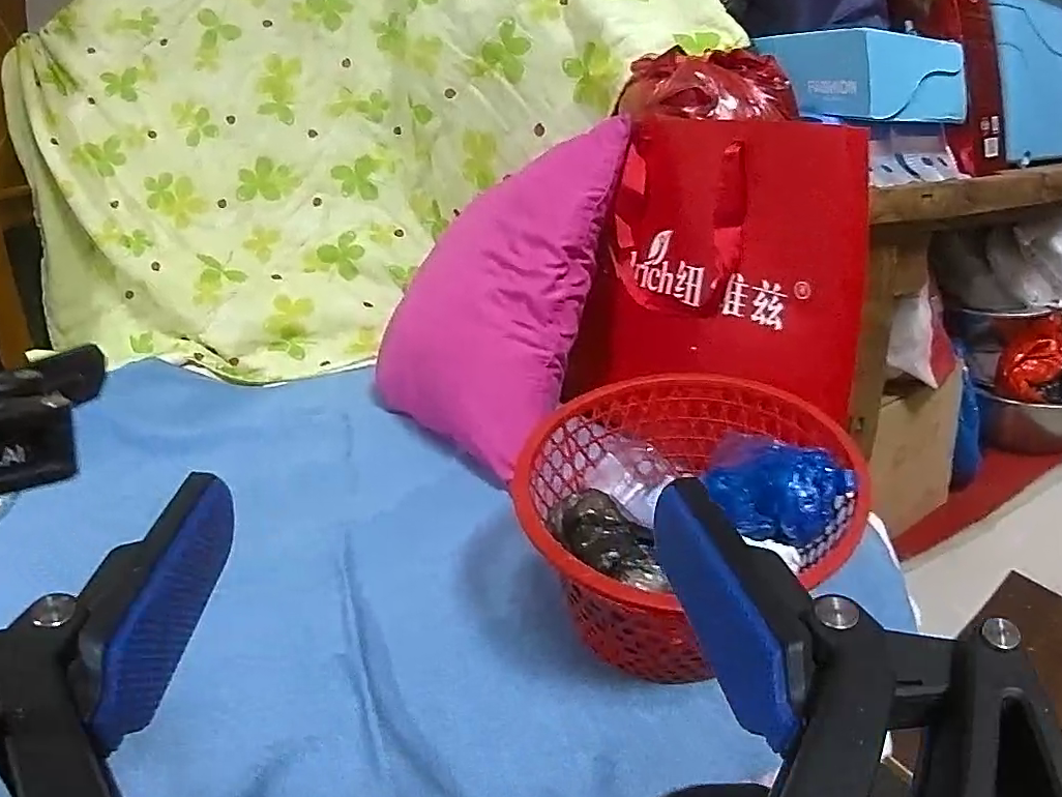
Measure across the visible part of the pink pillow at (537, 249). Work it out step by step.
Actual span ≈ 38.7 cm
Edge pixels: (435, 431), (613, 117)
Span in the image = √((613 − 435)² + (431 − 117)²) = 361 px
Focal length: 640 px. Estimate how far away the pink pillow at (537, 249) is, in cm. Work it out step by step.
Depth = focal length × actual span ÷ span in the image = 640 × 38.7 ÷ 361 = 68.6 cm
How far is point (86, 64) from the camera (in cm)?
118.6
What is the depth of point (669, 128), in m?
0.569
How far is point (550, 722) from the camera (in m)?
0.352
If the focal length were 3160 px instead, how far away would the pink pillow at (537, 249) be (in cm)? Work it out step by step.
Depth = focal length × actual span ÷ span in the image = 3160 × 38.7 ÷ 361 = 338.8 cm
